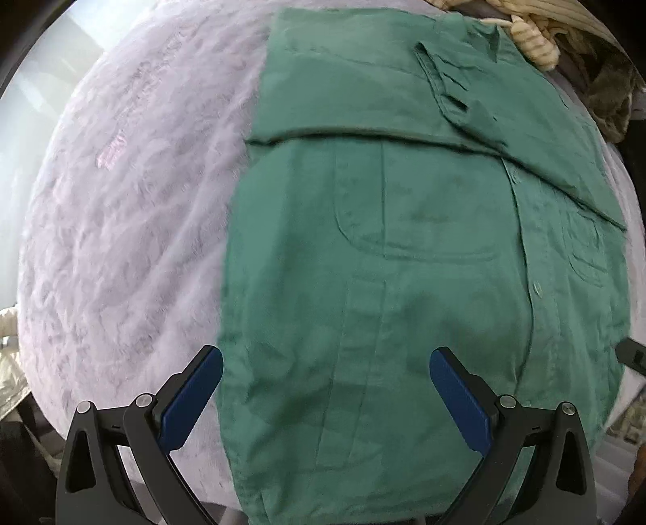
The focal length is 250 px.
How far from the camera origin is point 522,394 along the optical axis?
239 mm

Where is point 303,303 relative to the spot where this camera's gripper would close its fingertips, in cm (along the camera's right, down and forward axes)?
(-1.9, -0.5, 12.1)

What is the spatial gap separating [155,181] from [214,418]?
32.3cm

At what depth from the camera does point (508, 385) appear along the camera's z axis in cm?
24.3

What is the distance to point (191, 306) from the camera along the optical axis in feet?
0.88

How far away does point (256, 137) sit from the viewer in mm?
260

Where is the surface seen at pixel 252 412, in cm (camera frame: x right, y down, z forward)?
(-8.0, 15.6, 24.1)

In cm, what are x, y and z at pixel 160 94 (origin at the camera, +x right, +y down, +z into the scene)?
(-27.2, -30.0, 26.5)

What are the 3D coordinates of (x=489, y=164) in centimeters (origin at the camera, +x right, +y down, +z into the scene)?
(24.9, -16.4, 28.5)

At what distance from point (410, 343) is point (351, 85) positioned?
1.069 ft

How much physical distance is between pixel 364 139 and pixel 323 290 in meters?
0.19

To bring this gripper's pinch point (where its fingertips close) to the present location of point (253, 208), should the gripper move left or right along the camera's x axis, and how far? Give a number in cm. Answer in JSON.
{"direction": "left", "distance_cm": 7.7}

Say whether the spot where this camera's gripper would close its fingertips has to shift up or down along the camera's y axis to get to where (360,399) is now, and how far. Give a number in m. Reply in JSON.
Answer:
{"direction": "down", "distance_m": 0.104}

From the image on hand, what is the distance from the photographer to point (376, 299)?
258 millimetres

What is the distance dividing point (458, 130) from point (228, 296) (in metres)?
0.38

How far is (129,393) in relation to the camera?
0.26 meters

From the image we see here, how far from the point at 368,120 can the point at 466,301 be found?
0.814ft

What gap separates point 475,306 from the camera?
258mm

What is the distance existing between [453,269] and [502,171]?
195mm

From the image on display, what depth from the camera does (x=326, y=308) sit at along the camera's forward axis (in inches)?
9.97

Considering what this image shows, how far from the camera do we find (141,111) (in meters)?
0.26

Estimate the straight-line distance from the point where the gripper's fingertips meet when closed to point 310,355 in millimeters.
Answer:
128
